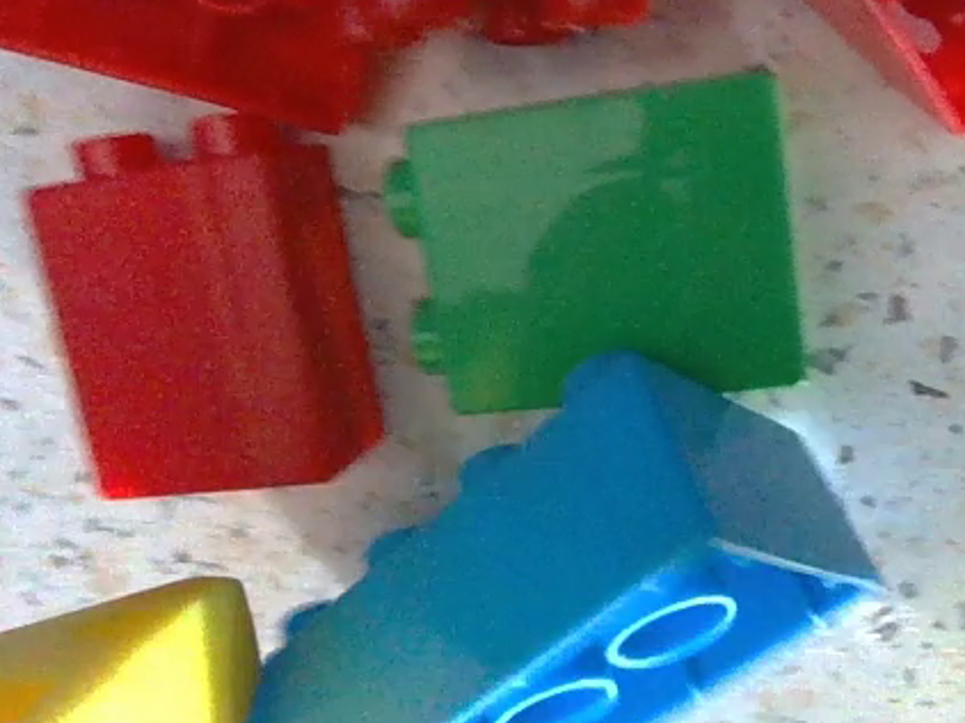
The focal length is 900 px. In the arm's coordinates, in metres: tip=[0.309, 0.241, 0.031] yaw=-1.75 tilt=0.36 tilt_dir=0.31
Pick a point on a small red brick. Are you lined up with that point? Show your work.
Small red brick: pixel (204, 307)
Spot straight below the gripper: (620, 623)
Offset right in the image ~ -0.047 m
Offset up in the image ~ 0.031 m
Image right, in the arm's axes = (cos(yaw), sin(yaw)) = (cos(-1.75), sin(-1.75)) = (-0.178, -0.984)
Image up, in the arm's axes = (-sin(yaw), cos(yaw)) = (0.984, -0.178)
Move = offset right * image right + offset up * image up = -0.047 * (-0.178, -0.984) + 0.031 * (0.984, -0.178) = (0.039, 0.041) m
Target = tip + move = (0.309, 0.241) + (0.039, 0.041) = (0.348, 0.282) m
Length of the move = sqrt(0.039**2 + 0.041**2) = 0.057 m
Lined up (within 0.02 m)? 0.057 >= 0.02, so no
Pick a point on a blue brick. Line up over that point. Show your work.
Blue brick: pixel (561, 650)
Spot straight below the gripper: (620, 623)
Offset right in the image ~ -0.002 m
Offset up in the image ~ 0.009 m, after correcting for the viewing angle (in raw pixels, the point is below the landing spot)
Image right, in the arm's axes = (cos(yaw), sin(yaw)) = (cos(-1.75), sin(-1.75)) = (-0.178, -0.984)
Image up, in the arm's axes = (-sin(yaw), cos(yaw)) = (0.984, -0.178)
Move = offset right * image right + offset up * image up = -0.002 * (-0.178, -0.984) + 0.009 * (0.984, -0.178) = (0.009, 0.000) m
Target = tip + move = (0.309, 0.241) + (0.009, 0.000) = (0.318, 0.241) m
Length of the move = sqrt(0.009**2 + 0.000**2) = 0.009 m
Lined up already (within 0.02 m)? 0.009 < 0.02, so yes
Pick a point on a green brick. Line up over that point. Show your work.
Green brick: pixel (604, 239)
Spot straight below the gripper: (620, 623)
Offset right in the image ~ -0.002 m
Offset up in the image ~ 0.039 m
Image right, in the arm's axes = (cos(yaw), sin(yaw)) = (cos(-1.75), sin(-1.75)) = (-0.178, -0.984)
Image up, in the arm's axes = (-sin(yaw), cos(yaw)) = (0.984, -0.178)
Move = offset right * image right + offset up * image up = -0.002 * (-0.178, -0.984) + 0.039 * (0.984, -0.178) = (0.039, -0.005) m
Target = tip + move = (0.309, 0.241) + (0.039, -0.005) = (0.348, 0.236) m
Length of the move = sqrt(0.039**2 + (-0.005)**2) = 0.039 m
Lined up already (within 0.02 m)? 0.039 >= 0.02, so no
